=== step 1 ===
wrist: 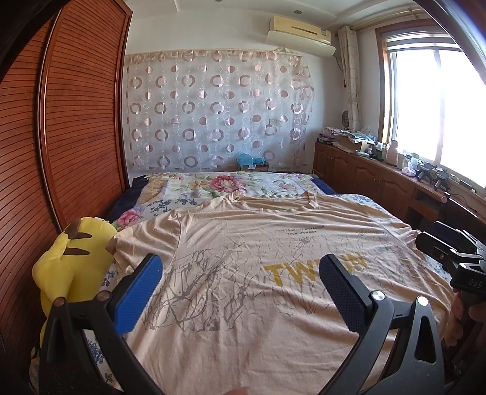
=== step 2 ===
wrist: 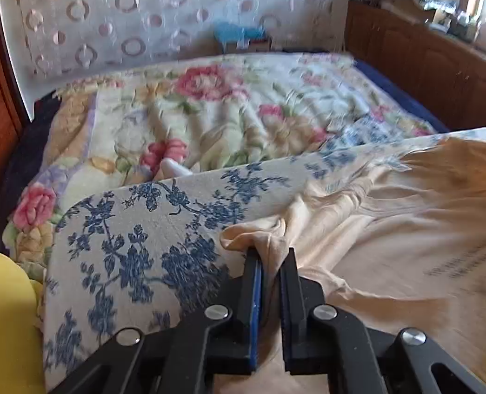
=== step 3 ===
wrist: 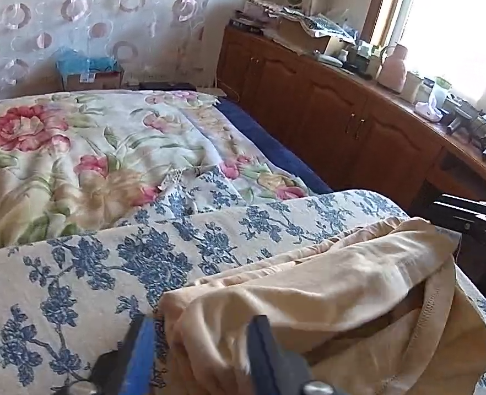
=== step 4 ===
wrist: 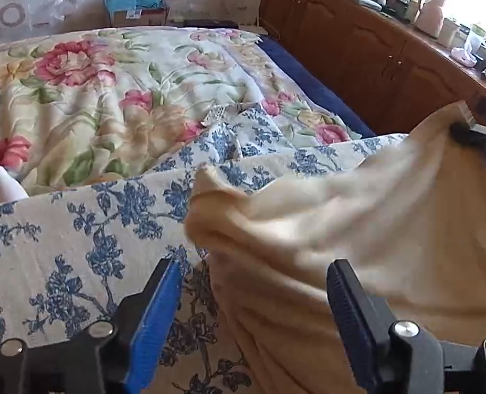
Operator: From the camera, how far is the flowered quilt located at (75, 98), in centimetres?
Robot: The distance from the camera to the flowered quilt located at (75, 98) comes out to 69 cm.
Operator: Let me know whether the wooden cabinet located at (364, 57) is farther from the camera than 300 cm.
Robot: no
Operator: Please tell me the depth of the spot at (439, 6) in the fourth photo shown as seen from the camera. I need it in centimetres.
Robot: The camera sees the spot at (439, 6) in the fourth photo shown at a depth of 113 cm.
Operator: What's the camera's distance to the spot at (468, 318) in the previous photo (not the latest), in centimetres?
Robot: The distance from the camera to the spot at (468, 318) in the previous photo (not the latest) comes out to 18 cm.
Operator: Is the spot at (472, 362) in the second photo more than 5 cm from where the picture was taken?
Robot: yes
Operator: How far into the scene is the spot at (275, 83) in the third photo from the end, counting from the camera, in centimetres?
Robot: Along the camera's viewing axis, the spot at (275, 83) in the third photo from the end is 99 cm out.
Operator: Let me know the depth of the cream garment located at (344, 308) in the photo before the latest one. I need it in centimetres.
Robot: Along the camera's viewing axis, the cream garment located at (344, 308) in the photo before the latest one is 16 cm out.
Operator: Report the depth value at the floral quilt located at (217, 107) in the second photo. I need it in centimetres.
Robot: Measured from the camera, the floral quilt located at (217, 107) in the second photo is 86 cm away.
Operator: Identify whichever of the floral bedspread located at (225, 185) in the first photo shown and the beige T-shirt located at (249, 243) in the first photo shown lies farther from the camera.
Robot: Of the floral bedspread located at (225, 185) in the first photo shown and the beige T-shirt located at (249, 243) in the first photo shown, the camera is farther from the floral bedspread.
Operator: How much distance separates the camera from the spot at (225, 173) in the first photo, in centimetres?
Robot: From where the picture was taken, the spot at (225, 173) in the first photo is about 146 cm away.
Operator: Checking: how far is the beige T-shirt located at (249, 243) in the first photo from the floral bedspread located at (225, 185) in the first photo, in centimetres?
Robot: The vector from the beige T-shirt located at (249, 243) in the first photo to the floral bedspread located at (225, 185) in the first photo has a length of 100 cm.
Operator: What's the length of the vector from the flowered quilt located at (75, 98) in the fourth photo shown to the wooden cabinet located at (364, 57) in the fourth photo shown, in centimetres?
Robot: Straight-line distance, the flowered quilt located at (75, 98) in the fourth photo shown to the wooden cabinet located at (364, 57) in the fourth photo shown: 125 cm.
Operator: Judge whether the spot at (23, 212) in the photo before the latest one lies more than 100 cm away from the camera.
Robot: no
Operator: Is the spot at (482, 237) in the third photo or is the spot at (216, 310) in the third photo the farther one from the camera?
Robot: Between the spot at (482, 237) in the third photo and the spot at (216, 310) in the third photo, the object deeper in the scene is the spot at (482, 237) in the third photo.
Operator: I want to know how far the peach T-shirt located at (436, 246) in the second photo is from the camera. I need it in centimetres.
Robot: From the look of it, the peach T-shirt located at (436, 246) in the second photo is 20 cm from the camera.
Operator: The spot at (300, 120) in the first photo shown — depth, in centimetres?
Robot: Relative to the camera, the spot at (300, 120) in the first photo shown sits at a depth of 204 cm.
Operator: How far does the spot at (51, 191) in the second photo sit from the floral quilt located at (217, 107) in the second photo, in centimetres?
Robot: Measured in 3D, the distance from the floral quilt located at (217, 107) in the second photo to the spot at (51, 191) in the second photo is 55 cm.
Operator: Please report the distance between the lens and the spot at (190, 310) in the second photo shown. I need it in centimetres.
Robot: From the lens, the spot at (190, 310) in the second photo shown is about 18 cm away.
